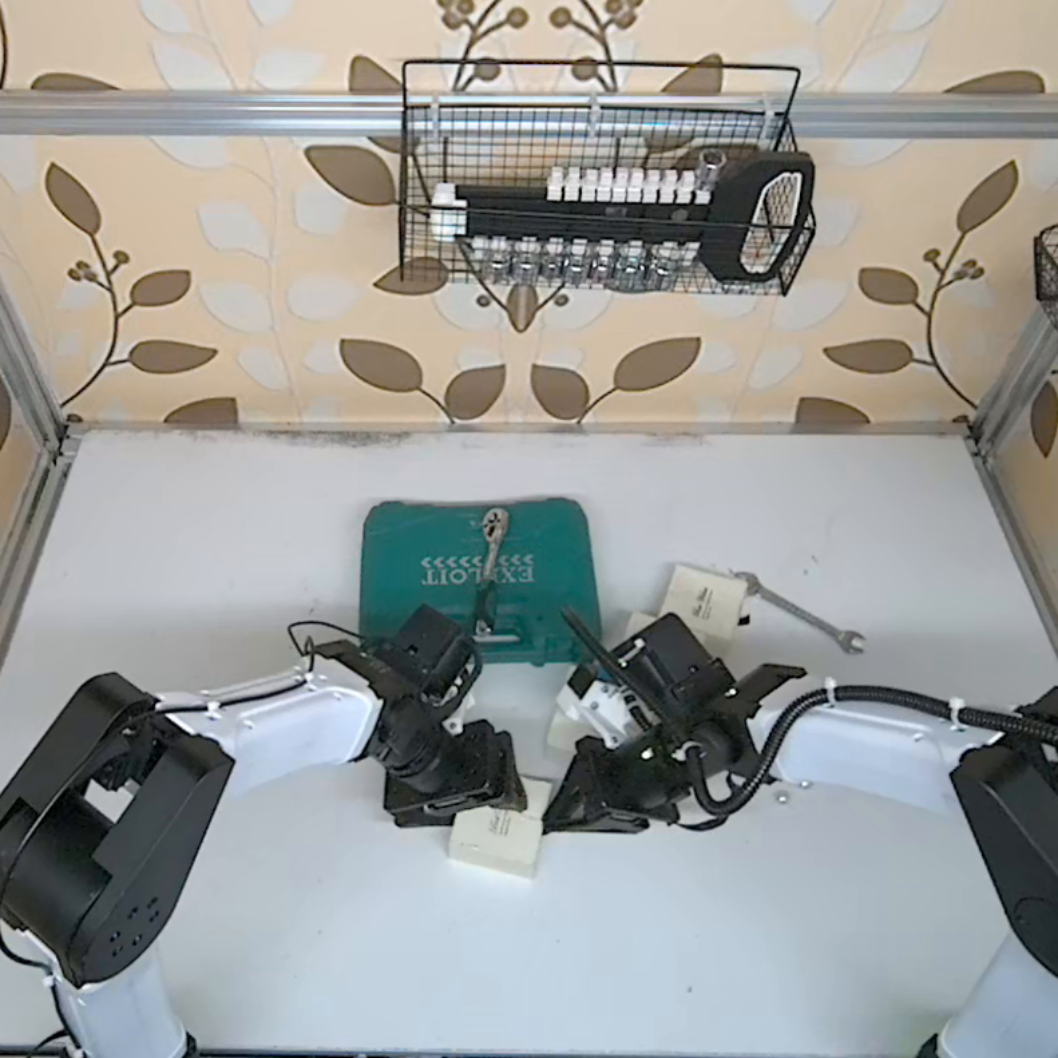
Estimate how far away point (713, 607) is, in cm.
102.2
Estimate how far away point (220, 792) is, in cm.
49.4
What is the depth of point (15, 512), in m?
1.213
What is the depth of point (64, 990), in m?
0.534
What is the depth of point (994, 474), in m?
1.245
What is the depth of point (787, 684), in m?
0.685
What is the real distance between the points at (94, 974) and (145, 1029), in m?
0.166
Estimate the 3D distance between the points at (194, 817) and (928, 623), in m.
0.849
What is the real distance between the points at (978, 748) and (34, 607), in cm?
92.5
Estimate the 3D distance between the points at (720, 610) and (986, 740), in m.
0.506
